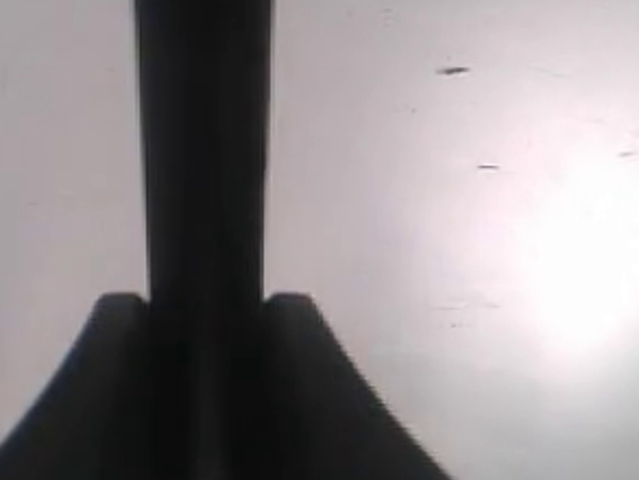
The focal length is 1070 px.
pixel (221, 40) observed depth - 3.4 in
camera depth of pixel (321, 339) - 4.2 in
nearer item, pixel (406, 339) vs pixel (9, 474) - pixel (9, 474)
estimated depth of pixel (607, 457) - 17.6 in
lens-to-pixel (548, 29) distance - 7.6 in
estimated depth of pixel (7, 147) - 11.8 in
